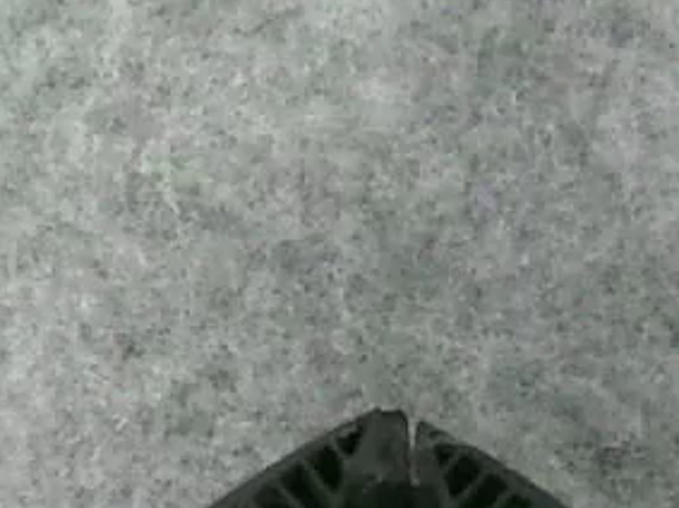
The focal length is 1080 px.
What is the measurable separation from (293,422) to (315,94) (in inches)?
1.73

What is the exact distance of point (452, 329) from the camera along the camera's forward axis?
0.139m

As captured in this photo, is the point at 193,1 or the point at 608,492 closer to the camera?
the point at 608,492

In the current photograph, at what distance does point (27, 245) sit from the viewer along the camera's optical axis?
6.14 inches

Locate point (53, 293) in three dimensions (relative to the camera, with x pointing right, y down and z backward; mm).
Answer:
(-38, 5, -154)

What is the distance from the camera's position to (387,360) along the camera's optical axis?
14.1cm

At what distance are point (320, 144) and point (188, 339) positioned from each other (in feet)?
0.103

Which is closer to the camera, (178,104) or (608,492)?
(608,492)

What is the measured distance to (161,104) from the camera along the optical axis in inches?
6.03

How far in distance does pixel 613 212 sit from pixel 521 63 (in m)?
0.023

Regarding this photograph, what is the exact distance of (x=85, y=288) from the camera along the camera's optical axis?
153 mm

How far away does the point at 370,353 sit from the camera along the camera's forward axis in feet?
0.463

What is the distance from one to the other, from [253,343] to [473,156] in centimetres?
3.8

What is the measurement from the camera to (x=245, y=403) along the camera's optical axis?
0.476 feet

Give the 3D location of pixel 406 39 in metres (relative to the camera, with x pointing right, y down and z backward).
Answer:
(0.009, -0.029, -0.145)

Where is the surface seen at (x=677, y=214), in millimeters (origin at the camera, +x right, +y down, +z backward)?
(43, -5, -133)

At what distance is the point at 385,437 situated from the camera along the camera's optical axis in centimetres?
12.3

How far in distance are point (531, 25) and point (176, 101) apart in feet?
0.162

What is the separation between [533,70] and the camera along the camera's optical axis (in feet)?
0.458
